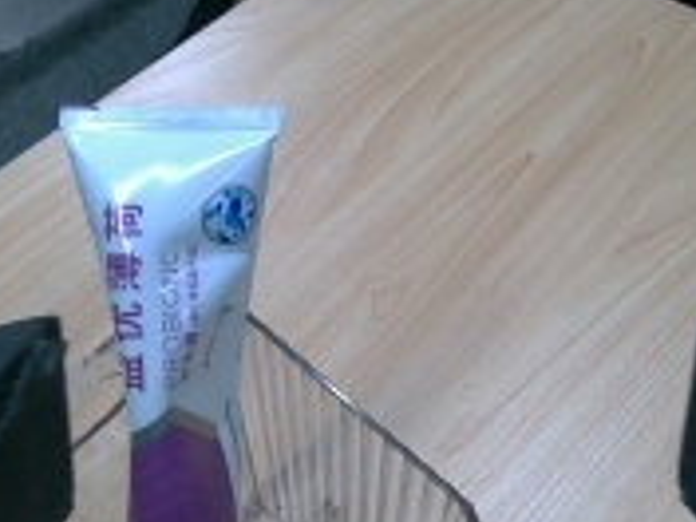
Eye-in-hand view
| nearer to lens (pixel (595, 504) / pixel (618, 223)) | pixel (595, 504) |
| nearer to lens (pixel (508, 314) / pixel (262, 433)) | pixel (262, 433) |
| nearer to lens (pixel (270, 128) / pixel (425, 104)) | pixel (270, 128) |
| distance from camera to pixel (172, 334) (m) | 0.171 |
